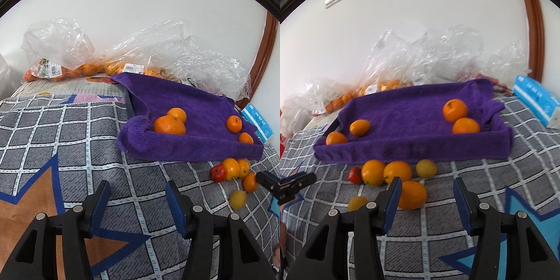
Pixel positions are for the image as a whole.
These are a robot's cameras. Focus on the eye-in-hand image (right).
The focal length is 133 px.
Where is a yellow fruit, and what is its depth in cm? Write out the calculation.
Position in the image: (426, 168)
Opposite edges: (416, 172), (436, 165)
Size in the image = √((436 - 416)² + (172 - 165)²) = 21 px
Actual size ≈ 2.5 cm
Distance = focal length × actual size / size in the image = 133 × 2.5 / 21 = 15.8 cm
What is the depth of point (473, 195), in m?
0.086
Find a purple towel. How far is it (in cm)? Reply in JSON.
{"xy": [403, 148], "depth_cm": 16.6}
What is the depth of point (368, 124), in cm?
23.4
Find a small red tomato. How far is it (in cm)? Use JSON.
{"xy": [355, 174], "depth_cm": 15.3}
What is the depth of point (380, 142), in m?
0.165
